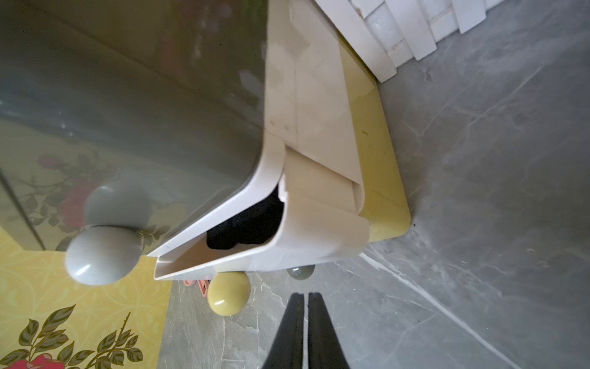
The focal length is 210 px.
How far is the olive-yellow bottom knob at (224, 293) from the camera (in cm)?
14.5
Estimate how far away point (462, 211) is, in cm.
14.9
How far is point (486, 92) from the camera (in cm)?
15.6
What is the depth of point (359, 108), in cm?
17.1
